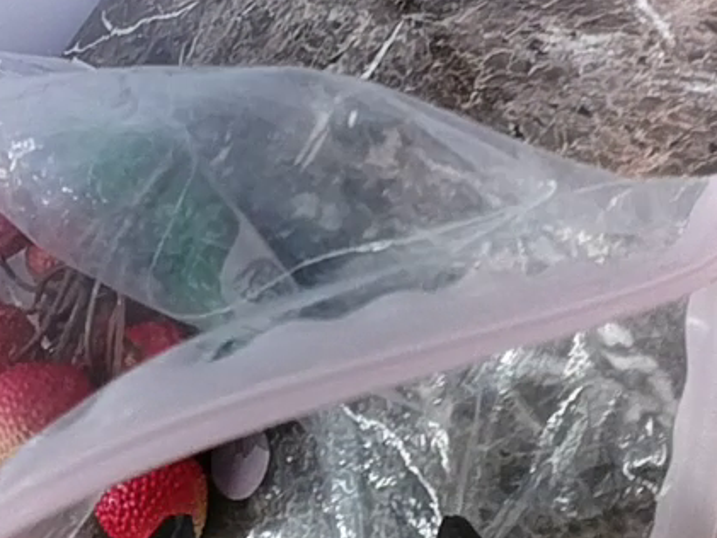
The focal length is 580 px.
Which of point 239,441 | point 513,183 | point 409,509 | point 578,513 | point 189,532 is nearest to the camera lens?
point 189,532

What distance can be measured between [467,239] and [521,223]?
1.6 cm

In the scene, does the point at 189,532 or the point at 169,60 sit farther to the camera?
the point at 169,60

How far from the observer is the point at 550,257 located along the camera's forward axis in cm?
14.2

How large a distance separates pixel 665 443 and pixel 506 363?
0.044 metres

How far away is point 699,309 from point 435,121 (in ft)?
0.330

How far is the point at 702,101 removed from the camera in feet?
0.427

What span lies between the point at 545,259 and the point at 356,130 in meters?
0.089

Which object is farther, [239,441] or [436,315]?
[239,441]

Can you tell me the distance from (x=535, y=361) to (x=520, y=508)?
0.034 meters

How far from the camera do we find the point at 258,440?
0.567ft

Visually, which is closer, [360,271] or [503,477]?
[503,477]

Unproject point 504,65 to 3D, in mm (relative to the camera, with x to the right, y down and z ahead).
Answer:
(47, -64, 174)

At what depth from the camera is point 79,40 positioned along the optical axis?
1.691 ft

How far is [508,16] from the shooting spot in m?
0.181

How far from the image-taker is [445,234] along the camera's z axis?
0.537 ft

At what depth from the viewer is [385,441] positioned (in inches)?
5.84

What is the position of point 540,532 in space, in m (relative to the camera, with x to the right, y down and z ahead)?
(0.041, 0.058, 0.116)

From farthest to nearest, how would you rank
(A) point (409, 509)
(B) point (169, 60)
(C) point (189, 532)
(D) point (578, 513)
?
1. (B) point (169, 60)
2. (A) point (409, 509)
3. (D) point (578, 513)
4. (C) point (189, 532)

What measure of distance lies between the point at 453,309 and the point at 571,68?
8.0 centimetres

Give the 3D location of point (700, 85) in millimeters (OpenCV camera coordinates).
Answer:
(92, -47, 132)

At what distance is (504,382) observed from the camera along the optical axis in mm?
136

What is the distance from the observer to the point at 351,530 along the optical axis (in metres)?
0.143
